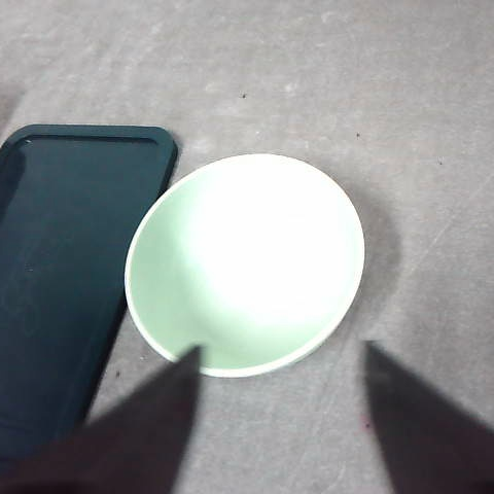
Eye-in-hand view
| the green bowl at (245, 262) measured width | 5.3 inches. |
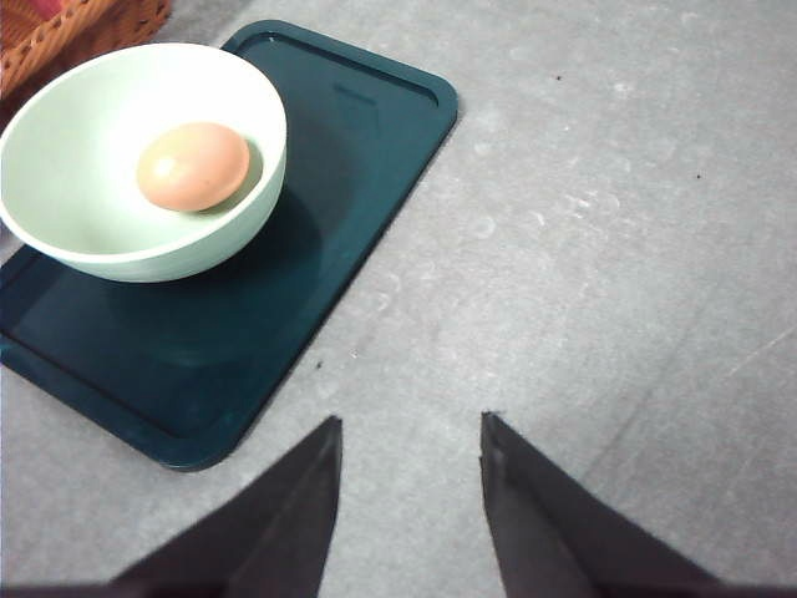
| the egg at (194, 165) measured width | 2.3 inches. |
